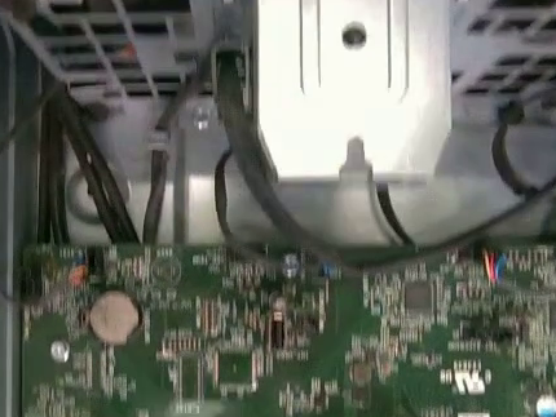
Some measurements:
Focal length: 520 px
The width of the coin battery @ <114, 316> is 2.0 centimetres.
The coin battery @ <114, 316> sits 20.6 centimetres from the camera.
